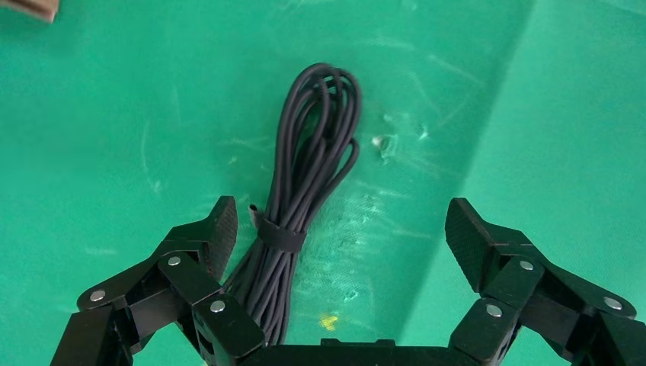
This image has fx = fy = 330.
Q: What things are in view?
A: A bundled black cable with a strap, a black two-fingered gripper, a green surface and part of a brownish object in the top left corner.
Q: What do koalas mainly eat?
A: Eucalyptus leaves
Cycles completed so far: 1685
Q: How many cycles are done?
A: 1685 cycles have been completed.
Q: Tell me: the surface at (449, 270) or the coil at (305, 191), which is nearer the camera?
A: coil at (305, 191)
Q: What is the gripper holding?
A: The gripper is open and doesn't appear to be holding anything.
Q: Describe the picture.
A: An open black gripper is over a scuffed green surface, where a black cable lies folded into a bundle and tied with a strap.
